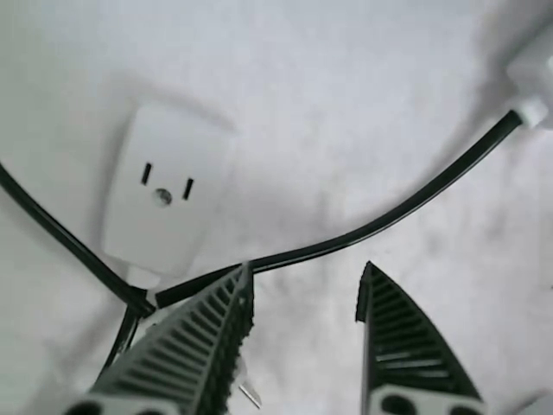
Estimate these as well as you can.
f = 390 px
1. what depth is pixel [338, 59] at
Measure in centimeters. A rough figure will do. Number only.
12
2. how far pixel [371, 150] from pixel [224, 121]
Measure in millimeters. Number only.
47
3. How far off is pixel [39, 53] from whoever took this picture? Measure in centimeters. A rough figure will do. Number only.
11
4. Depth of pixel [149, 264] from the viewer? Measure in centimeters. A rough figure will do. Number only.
12
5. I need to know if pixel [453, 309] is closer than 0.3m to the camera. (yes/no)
Yes
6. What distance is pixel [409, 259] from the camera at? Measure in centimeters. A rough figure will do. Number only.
13
